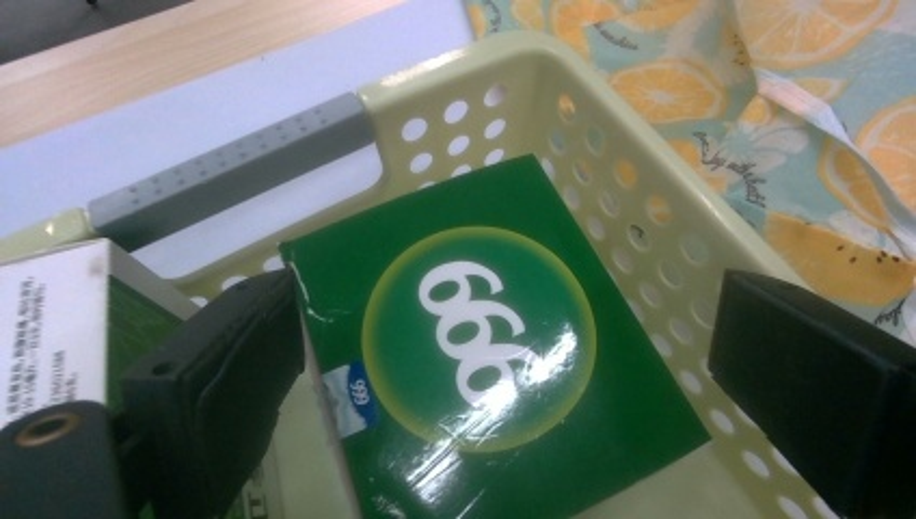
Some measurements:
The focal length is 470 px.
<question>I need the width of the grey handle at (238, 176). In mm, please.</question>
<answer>15 mm</answer>
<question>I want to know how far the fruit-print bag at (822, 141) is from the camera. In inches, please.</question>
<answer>6.0 in</answer>
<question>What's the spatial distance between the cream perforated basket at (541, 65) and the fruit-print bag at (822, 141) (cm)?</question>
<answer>9.6 cm</answer>
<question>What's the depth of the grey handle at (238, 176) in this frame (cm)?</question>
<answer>13.1 cm</answer>
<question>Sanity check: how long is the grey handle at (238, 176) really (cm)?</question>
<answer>7.8 cm</answer>
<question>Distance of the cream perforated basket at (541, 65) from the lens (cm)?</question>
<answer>15.1 cm</answer>
